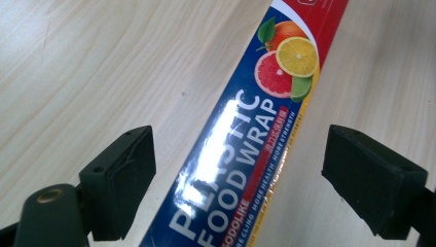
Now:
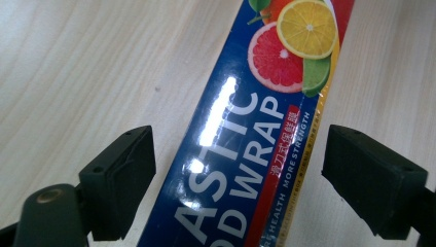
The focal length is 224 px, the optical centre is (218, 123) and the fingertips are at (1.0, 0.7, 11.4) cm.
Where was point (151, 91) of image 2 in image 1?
[178, 94]
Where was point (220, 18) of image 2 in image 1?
[235, 45]
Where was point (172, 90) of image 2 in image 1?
[194, 95]
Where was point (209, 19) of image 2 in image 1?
[227, 45]
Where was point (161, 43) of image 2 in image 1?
[189, 60]
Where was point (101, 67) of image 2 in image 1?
[142, 74]
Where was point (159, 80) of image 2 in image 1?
[185, 87]
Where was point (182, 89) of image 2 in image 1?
[202, 95]
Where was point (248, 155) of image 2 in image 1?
[250, 136]
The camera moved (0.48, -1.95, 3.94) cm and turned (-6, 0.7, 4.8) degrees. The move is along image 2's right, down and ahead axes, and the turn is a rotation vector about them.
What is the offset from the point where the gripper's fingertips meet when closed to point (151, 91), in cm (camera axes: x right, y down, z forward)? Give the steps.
In image 1: (178, 94)
Lens distortion: small
Without the rotation = (178, 94) rotated by (6, -0.7, -4.8) degrees = (171, 73)
Shift in x = 171 - 151 = 20 px
Pixels from centre = 171 - 218 = -47 px
Depth = (focal length · move right - pixels from centre · move ahead) / shift = (224 · 0.48 - (-47) · 3.94) / 20 = (107.52 - (-185.18)) / 20 = 292.7 / 20 = 14.6 cm
Right of the camera = (x - centre x) · depth / focal length = (151 - 218) · 14.6 / 224 = -4.4 cm
Down from the camera = (y - centre y) · depth / focal length = (91 - 123) · 14.6 / 224 = -2.1 cm
Offset = (right, down, depth) - fingertips = (-4.4, -2.1, 14.6) - (1.0, 0.7, 11.4) = (-5.4, -2.8, 3.2) cm
Between the fingers? no
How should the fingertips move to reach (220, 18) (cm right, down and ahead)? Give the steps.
In image 1: (235, 45)
Lens distortion: small
Without the rotation = (235, 45) rotated by (6, -0.7, -4.8) degrees = (225, 17)
Shift in x = 225 - 220 = 5 px, too small to triangulate
Depth ≈ 15.6 cm
Right of the camera = (x - centre x) · depth / focal length = (220 - 218) · 15.6 / 224 = 0.1 cm
Down from the camera = (y - centre y) · depth / focal length = (18 - 123) · 15.6 / 224 = -7.3 cm
Offset = (right, down, depth) - fingertips = (0.1, -7.3, 15.6) - (1.0, 0.7, 11.4) = (-0.9, -8.0, 4.2) cm
Between the fingers? no
